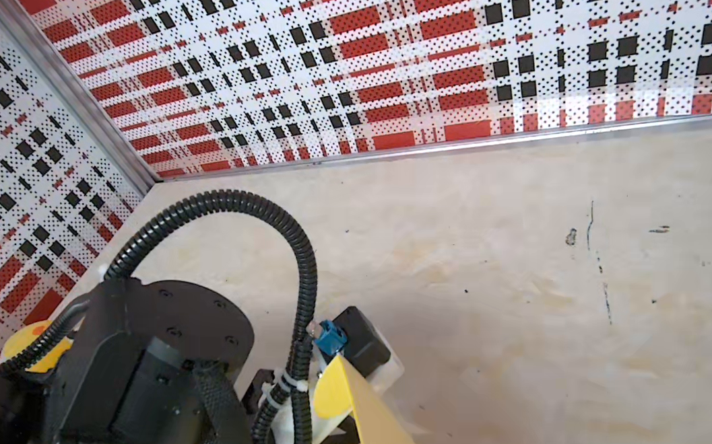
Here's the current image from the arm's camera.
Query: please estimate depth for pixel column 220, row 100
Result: 76.0 cm.
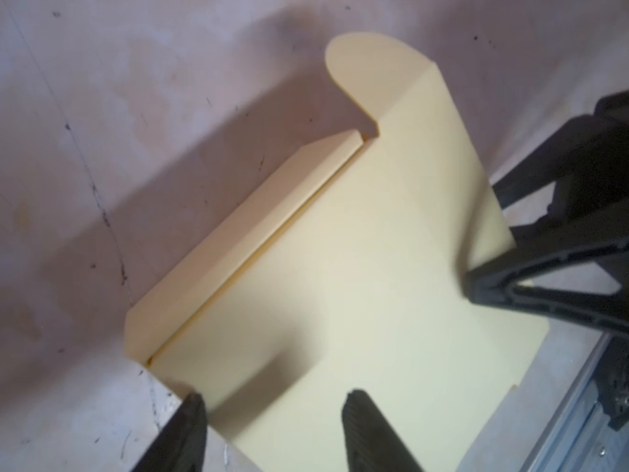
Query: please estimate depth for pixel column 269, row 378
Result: 10.4 cm.
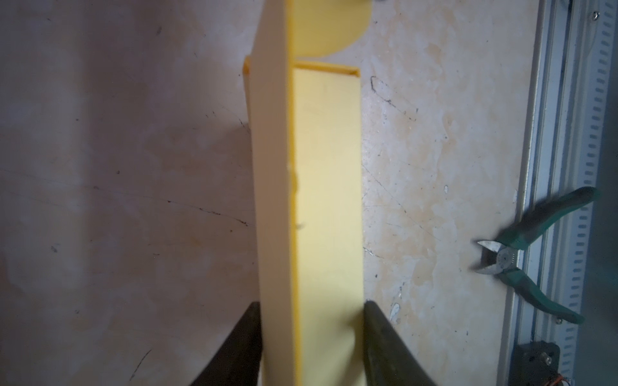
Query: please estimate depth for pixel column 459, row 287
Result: 23.6 cm.
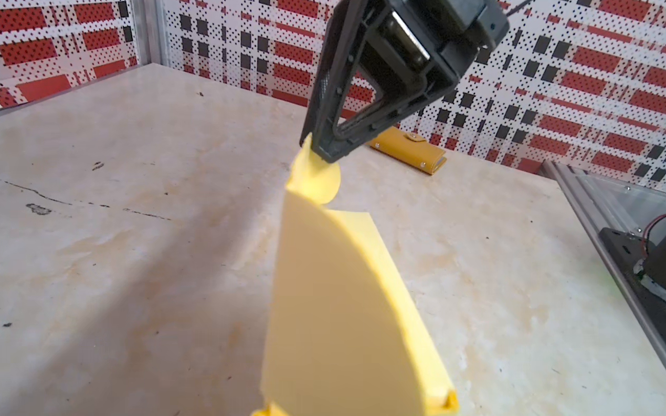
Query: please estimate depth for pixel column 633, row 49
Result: 53.8 cm.
